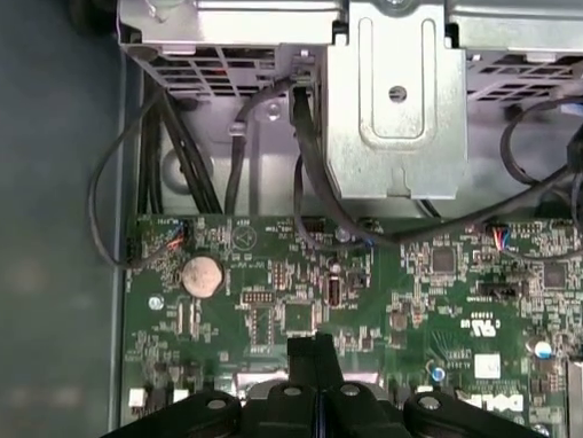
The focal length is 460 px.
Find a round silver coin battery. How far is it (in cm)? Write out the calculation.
Pixel: (202, 276)
Opposite edges: (189, 292), (213, 259)
Size in the image = √((213 − 189)² + (292 − 259)²) = 41 px
Actual size ≈ 2.0 cm
Distance = focal length × actual size / size in the image = 460 × 2.0 / 41 = 22.4 cm
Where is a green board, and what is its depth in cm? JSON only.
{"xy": [379, 302], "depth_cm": 23.1}
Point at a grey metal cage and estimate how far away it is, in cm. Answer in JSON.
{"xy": [396, 107], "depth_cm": 15.5}
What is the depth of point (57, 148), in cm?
16.7
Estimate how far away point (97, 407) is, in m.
0.206
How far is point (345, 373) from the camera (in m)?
0.228
